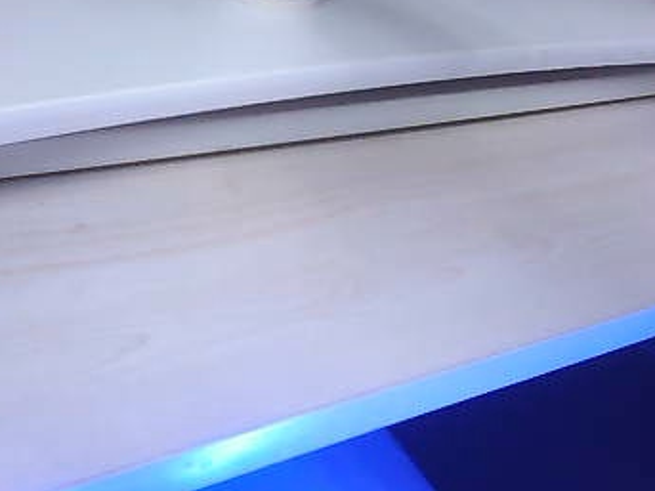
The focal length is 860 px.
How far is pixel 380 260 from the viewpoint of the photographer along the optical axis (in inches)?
16.26

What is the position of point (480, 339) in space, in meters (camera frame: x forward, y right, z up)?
(0.388, 0.066, -0.041)

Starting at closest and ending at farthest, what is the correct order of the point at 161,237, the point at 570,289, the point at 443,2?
the point at 161,237 → the point at 570,289 → the point at 443,2

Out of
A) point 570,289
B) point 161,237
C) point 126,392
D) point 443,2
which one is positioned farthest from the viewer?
point 443,2

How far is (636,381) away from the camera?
90.4 cm

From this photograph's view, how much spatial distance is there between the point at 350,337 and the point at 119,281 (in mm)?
99

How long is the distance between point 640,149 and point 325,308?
30.3cm

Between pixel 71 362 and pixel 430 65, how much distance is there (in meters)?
0.263

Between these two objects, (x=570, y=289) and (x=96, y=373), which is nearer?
(x=96, y=373)

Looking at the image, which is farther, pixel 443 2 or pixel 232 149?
pixel 443 2

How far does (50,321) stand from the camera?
32.8cm

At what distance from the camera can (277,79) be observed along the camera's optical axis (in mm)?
416

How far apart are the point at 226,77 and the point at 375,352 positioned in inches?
5.66

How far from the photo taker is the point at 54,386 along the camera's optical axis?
304 millimetres

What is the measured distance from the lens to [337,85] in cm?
44.3

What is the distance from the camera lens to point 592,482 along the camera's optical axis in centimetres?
95.7

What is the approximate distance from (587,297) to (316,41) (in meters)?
0.186

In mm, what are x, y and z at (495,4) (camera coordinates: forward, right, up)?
(557, 106, 153)

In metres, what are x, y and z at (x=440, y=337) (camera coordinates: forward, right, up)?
(0.382, 0.048, -0.040)

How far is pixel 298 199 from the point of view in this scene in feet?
1.433

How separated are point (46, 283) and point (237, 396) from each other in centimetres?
9.2

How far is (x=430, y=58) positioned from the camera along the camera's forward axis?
47.5cm

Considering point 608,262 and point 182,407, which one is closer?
point 182,407
